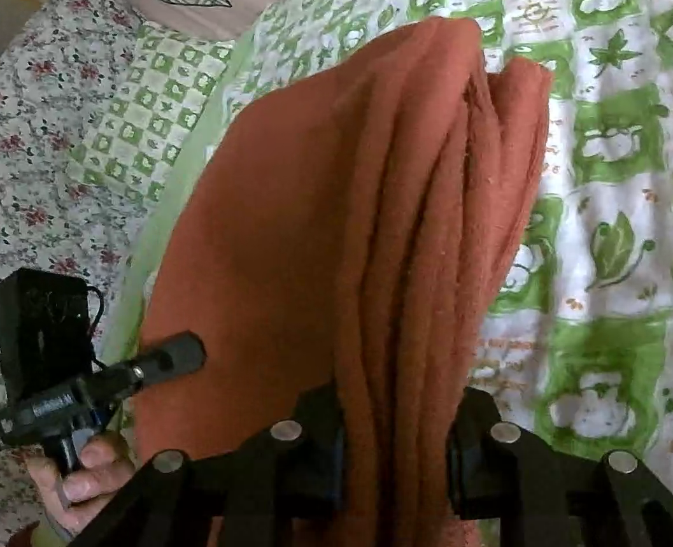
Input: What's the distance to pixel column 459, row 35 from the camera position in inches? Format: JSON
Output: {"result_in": 4.7}
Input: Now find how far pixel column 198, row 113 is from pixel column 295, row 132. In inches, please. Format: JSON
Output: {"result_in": 21.0}
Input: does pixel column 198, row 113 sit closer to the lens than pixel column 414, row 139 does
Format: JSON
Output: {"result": false}
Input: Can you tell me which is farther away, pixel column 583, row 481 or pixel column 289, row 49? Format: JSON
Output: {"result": "pixel column 289, row 49"}
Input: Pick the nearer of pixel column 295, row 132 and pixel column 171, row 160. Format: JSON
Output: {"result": "pixel column 295, row 132"}
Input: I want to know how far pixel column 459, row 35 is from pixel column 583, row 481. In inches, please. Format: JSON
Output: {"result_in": 5.7}
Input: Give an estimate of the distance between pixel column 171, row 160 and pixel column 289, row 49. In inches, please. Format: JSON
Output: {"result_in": 14.3}
